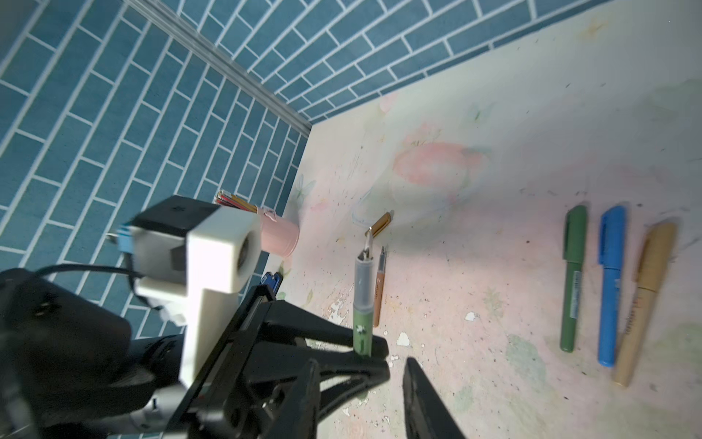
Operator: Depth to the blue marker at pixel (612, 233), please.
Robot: 233 millimeters
